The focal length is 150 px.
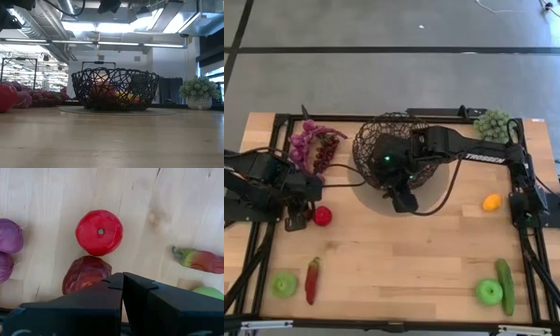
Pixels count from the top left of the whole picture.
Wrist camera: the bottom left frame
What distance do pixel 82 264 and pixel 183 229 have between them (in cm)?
19.5

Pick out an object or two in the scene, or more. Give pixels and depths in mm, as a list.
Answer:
- dark red apple (86, 273): 193 mm
- bright red apple (98, 233): 204 mm

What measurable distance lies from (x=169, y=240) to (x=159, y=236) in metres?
0.021

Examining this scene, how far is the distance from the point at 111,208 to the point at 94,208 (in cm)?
2.8

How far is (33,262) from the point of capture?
25.8 cm

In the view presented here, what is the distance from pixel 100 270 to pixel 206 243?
221 mm

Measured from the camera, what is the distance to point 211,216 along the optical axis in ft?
0.920

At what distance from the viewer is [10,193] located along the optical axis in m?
0.230

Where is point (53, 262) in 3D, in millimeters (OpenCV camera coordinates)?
(-102, 18, 263)

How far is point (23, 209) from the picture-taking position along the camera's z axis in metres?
0.237

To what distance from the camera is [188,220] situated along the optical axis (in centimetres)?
27.6

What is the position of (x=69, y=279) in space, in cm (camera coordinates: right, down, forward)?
(-5.6, 3.6, 19.7)

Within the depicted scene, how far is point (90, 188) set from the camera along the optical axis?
243 millimetres

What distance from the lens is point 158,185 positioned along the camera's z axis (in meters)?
0.256

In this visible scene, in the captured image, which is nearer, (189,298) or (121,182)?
(189,298)

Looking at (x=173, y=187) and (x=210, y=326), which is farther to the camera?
(x=173, y=187)

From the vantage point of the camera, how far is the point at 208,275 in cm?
30.8

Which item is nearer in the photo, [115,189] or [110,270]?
[110,270]
